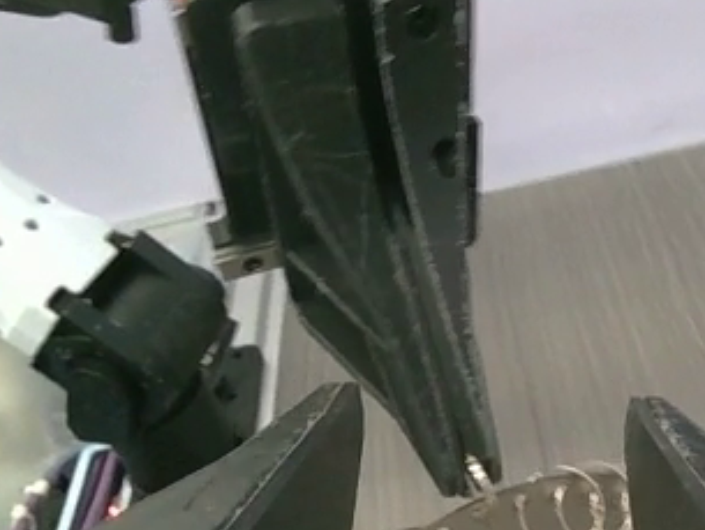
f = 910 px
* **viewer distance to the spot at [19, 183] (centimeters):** 47
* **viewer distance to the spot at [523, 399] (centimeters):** 52
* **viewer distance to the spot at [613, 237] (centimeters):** 62
